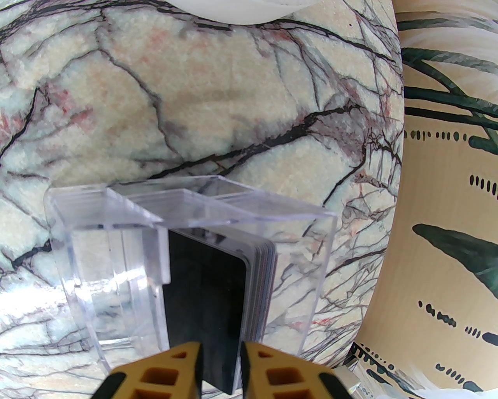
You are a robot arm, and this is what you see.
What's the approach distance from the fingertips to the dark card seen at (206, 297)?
11 mm
